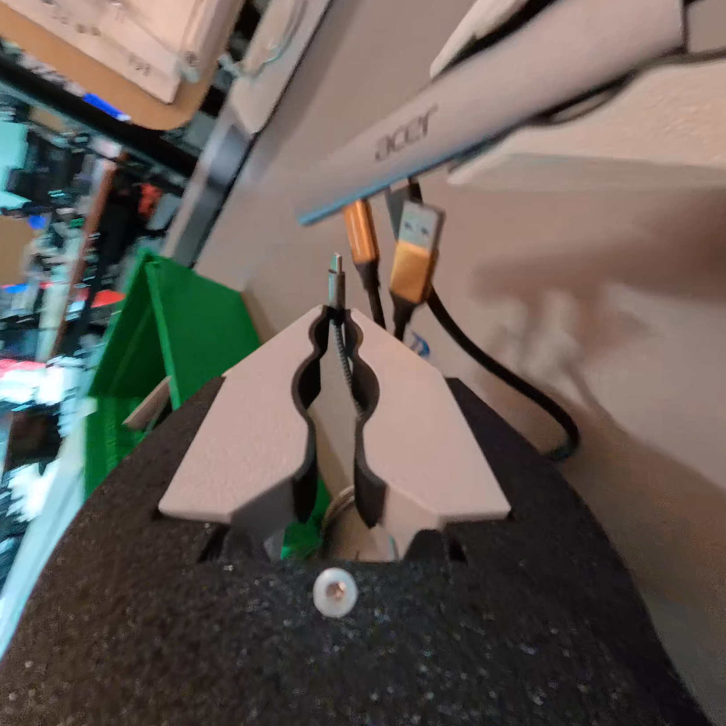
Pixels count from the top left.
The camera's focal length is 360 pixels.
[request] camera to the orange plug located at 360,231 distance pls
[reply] 13.0 cm.
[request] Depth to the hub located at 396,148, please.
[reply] 10.8 cm.
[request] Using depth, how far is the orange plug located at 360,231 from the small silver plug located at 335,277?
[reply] 2.0 cm.
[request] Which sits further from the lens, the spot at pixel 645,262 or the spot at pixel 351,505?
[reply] The spot at pixel 351,505.
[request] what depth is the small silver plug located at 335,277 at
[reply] 13.8 cm.
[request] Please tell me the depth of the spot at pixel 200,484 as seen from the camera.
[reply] 6.8 cm.
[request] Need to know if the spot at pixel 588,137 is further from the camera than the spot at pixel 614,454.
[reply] No.
